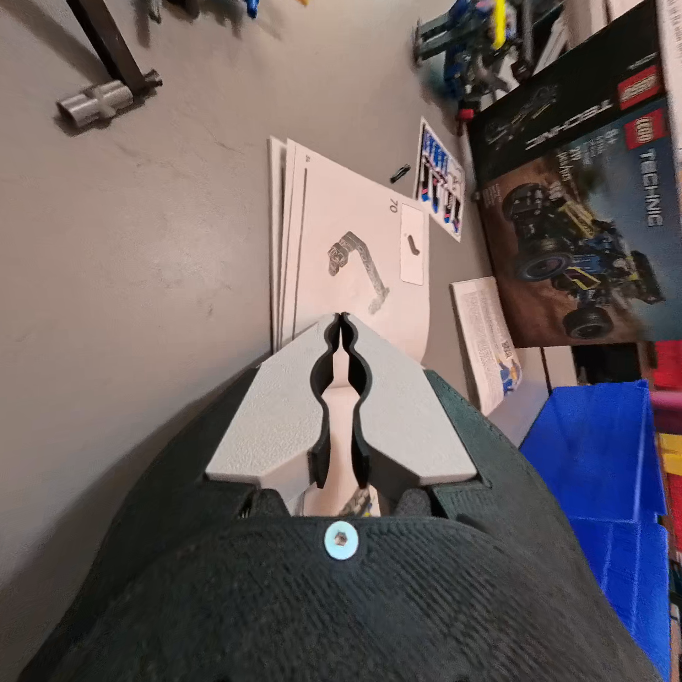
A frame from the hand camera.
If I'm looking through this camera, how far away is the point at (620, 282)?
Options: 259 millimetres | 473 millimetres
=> 259 millimetres
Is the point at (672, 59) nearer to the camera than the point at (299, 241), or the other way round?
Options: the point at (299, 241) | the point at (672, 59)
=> the point at (299, 241)
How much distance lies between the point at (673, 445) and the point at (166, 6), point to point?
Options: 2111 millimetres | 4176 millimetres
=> 2111 millimetres
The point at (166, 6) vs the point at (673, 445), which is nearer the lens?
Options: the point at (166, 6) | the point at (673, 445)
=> the point at (166, 6)
